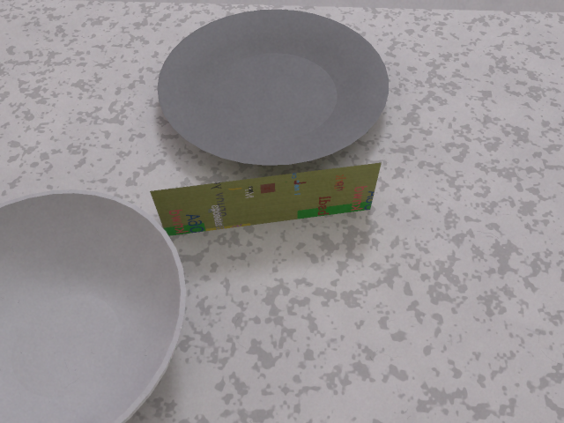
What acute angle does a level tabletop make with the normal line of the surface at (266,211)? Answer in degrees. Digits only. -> 0
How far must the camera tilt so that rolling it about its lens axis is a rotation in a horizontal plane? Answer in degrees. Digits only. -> 35
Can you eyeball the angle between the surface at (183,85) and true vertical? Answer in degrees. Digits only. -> 63
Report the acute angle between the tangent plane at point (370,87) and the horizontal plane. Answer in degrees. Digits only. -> 27
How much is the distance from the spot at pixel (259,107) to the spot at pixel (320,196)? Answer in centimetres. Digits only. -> 12.4
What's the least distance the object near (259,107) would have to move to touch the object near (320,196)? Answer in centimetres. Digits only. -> 1.8
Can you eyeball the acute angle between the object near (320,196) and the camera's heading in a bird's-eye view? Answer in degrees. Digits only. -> 82
